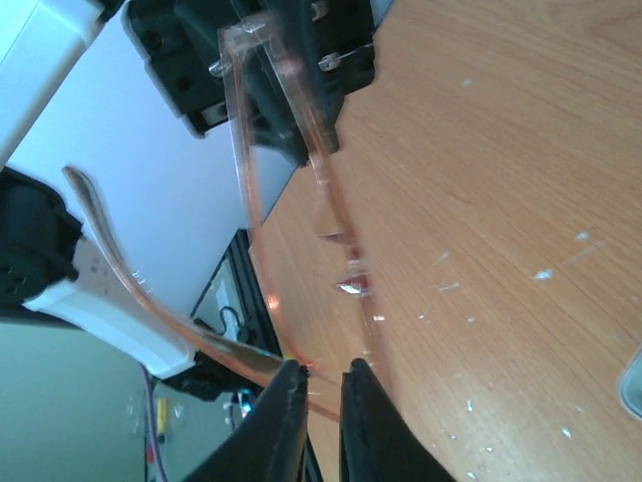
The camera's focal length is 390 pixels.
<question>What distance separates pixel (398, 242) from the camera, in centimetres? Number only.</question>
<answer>42.7</answer>
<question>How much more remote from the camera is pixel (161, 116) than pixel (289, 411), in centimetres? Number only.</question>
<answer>54.1</answer>
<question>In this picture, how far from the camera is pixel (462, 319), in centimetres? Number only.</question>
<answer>34.2</answer>
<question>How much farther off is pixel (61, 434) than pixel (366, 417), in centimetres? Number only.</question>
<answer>85.7</answer>
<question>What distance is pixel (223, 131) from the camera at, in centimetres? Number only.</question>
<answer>65.4</answer>
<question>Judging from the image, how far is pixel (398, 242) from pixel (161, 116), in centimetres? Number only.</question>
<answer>42.5</answer>
